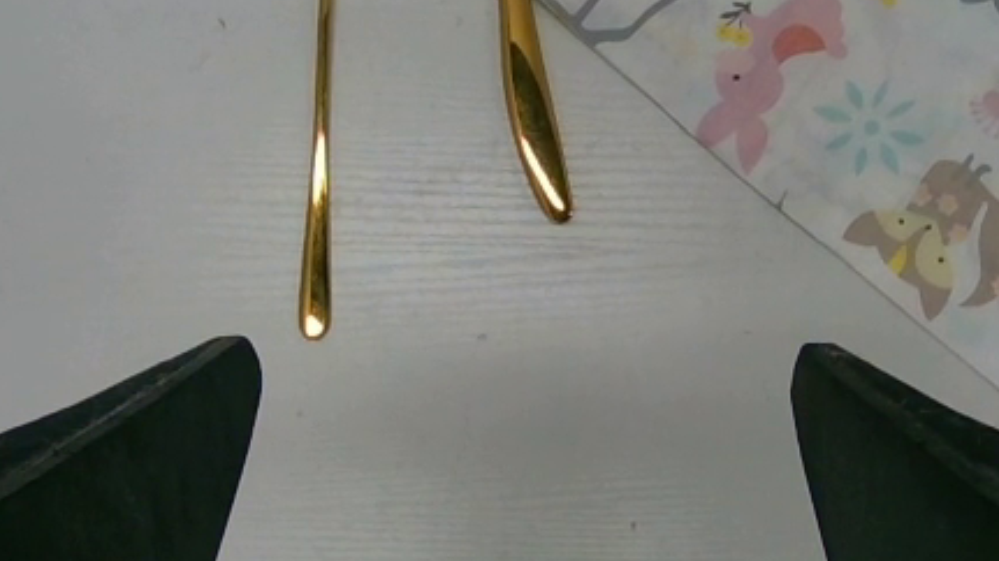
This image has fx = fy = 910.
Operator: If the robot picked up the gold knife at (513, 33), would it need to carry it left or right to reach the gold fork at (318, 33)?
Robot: Left.
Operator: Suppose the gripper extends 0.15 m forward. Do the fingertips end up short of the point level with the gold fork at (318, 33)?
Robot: Yes.
